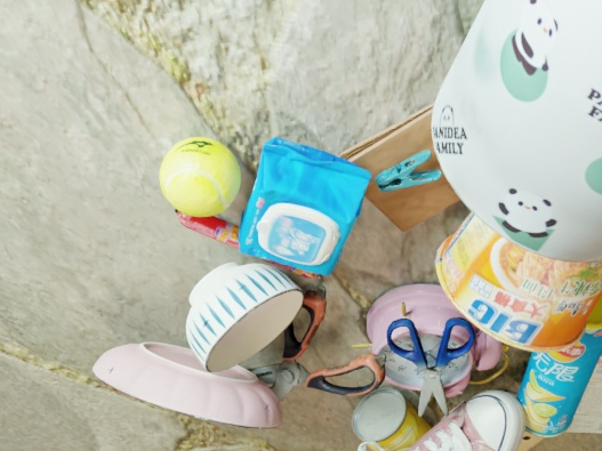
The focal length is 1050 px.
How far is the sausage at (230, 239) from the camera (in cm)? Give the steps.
Edge pixels: (177, 214), (321, 277)
Physical size: about 14.6 cm
Size in pixels = sqrt((321 - 177)^2 + (277 - 214)^2) = 157 px
Depth = focal length * physical size / size in pixels = 1050 * 14.6 / 157 = 97.6 cm
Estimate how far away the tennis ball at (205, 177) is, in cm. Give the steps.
Edge pixels: (158, 177), (242, 177)
Physical size: about 6.9 cm
Size in pixels = 242 - 158 = 84 px
Depth = focal length * physical size / size in pixels = 1050 * 6.9 / 84 = 86.2 cm
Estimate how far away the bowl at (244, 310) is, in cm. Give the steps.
Edge pixels: (189, 303), (302, 303)
Physical size: about 10.7 cm
Size in pixels = 302 - 189 = 113 px
Depth = focal length * physical size / size in pixels = 1050 * 10.7 / 113 = 99.4 cm
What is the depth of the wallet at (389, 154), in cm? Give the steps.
Edge pixels: (340, 155), (431, 107)
Physical size: about 8.8 cm
Size in pixels = sqrt((431 - 340)^2 + (155 - 107)^2) = 103 px
Depth = focal length * physical size / size in pixels = 1050 * 8.8 / 103 = 89.7 cm
